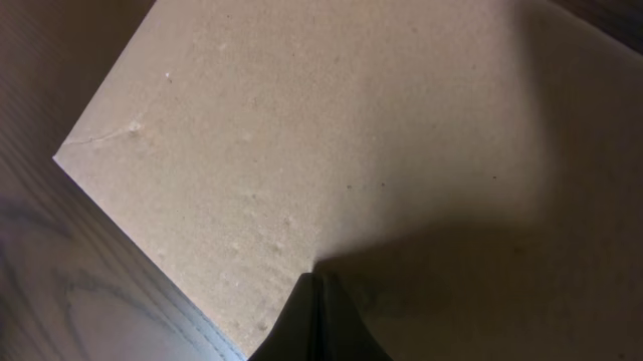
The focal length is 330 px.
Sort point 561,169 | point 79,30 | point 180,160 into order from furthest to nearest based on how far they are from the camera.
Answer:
point 79,30
point 180,160
point 561,169

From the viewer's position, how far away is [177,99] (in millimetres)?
104

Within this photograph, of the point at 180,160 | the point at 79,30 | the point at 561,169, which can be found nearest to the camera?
the point at 561,169

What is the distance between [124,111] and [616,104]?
0.14m

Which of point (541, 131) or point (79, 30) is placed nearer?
point (541, 131)

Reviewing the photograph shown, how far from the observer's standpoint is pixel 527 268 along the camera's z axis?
8.2cm

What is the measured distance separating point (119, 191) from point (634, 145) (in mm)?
148

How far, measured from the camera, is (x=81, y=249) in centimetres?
23.9

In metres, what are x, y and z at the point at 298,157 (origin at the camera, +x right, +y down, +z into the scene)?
(-0.006, -0.006, 0.095)

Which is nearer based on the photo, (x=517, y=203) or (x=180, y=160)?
(x=517, y=203)

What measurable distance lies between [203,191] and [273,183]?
2.3cm

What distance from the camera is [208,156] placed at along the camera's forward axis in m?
0.10

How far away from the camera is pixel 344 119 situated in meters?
0.09

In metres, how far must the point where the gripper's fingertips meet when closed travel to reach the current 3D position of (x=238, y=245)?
0.03

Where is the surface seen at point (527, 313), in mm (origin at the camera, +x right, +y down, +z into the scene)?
(53, 34, 81)

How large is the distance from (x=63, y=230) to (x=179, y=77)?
0.22 metres

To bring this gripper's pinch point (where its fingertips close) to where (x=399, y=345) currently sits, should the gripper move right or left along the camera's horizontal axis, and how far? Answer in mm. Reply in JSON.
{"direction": "right", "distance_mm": 22}

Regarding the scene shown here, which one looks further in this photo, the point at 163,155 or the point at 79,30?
the point at 79,30

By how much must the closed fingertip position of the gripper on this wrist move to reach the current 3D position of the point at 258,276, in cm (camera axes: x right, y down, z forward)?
(-1.8, -0.6, 0.3)

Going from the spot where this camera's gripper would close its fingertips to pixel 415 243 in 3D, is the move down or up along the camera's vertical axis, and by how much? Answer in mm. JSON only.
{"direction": "up", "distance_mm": 18}

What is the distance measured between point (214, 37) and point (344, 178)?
6.0 cm

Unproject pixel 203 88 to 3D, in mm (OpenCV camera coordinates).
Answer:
(-36, -28, 102)

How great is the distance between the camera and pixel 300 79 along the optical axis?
96mm

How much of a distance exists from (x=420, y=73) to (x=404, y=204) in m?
0.04

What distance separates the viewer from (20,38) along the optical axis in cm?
25.5

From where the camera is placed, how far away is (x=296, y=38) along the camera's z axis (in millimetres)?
96

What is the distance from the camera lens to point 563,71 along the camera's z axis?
0.08 metres
